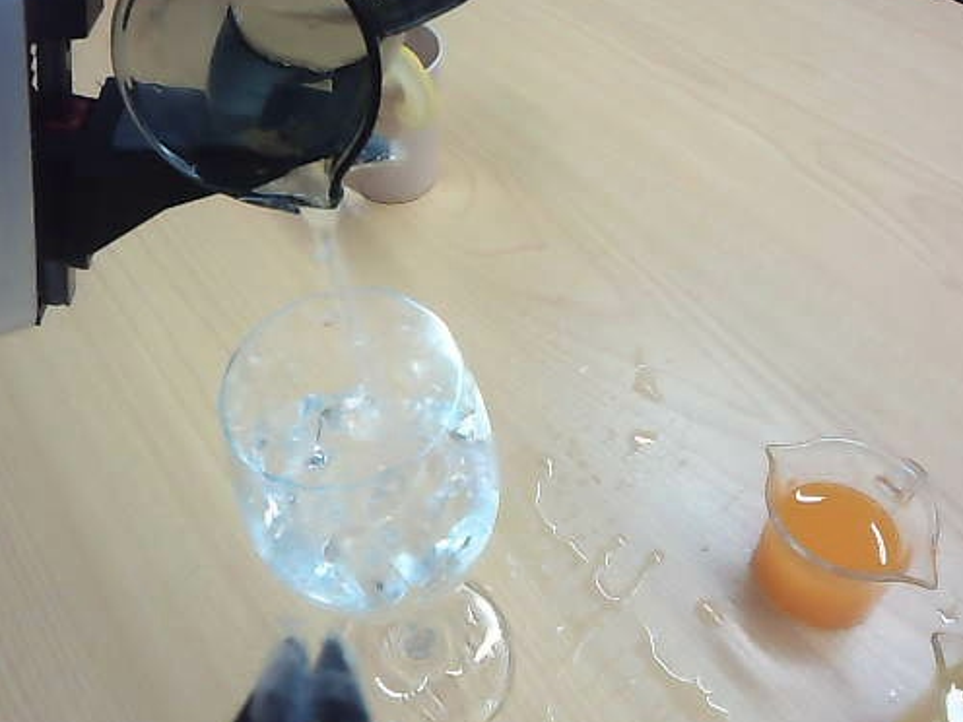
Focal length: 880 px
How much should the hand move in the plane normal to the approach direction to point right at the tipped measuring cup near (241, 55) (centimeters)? Move the gripper 3 cm left and 3 cm up.
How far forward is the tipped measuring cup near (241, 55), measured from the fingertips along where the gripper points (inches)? 6 in ahead.
